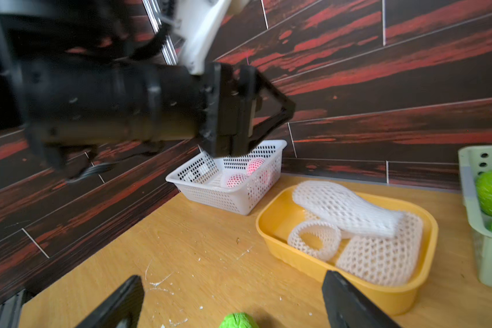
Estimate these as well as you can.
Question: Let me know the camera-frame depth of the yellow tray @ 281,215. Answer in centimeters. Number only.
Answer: 43.0

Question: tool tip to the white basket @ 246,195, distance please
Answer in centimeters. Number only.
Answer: 38.3

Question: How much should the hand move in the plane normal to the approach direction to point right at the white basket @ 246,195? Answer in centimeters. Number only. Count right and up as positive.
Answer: [3.8, -17.1]

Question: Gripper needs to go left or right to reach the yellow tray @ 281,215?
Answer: right

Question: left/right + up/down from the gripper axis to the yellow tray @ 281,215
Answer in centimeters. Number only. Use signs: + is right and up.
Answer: [11.1, -18.4]

